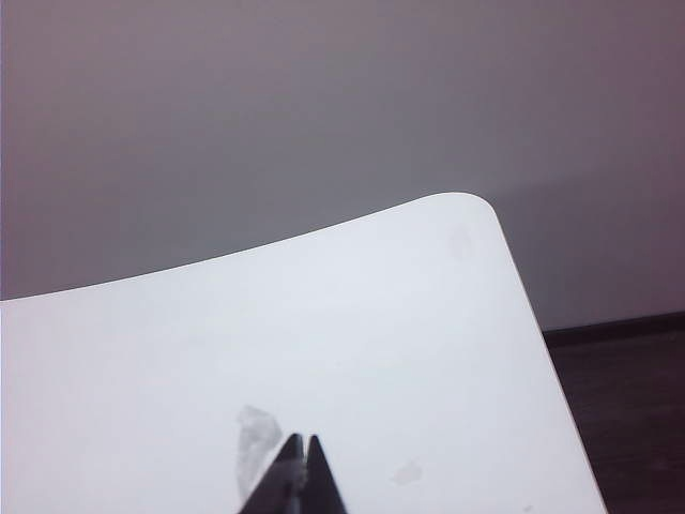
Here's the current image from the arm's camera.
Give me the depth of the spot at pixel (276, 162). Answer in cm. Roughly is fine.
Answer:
81cm.
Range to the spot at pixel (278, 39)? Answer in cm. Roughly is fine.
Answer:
68cm.
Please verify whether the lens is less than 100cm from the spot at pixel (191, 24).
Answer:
Yes.
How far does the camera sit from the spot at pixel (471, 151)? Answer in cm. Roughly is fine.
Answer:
81cm.
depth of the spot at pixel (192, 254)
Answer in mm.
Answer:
959mm.
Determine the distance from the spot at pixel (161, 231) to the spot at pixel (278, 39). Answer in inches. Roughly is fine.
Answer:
17in.
